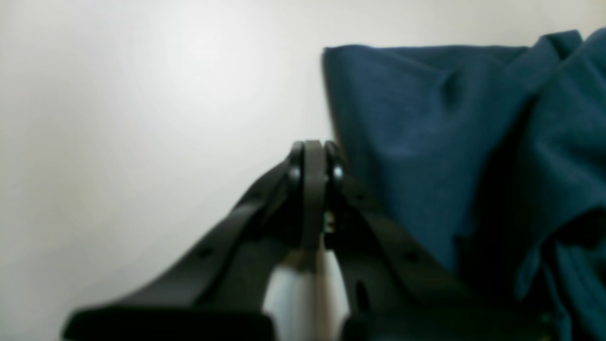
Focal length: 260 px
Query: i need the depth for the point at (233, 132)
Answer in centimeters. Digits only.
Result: 10.8
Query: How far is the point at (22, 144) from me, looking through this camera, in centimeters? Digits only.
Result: 8.4
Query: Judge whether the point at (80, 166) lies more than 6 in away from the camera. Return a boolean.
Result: False
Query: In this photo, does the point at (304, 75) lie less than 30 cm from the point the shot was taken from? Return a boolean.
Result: True
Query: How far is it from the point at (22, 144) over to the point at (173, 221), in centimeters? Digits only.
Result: 5.4
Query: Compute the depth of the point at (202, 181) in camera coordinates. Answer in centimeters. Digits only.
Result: 10.2
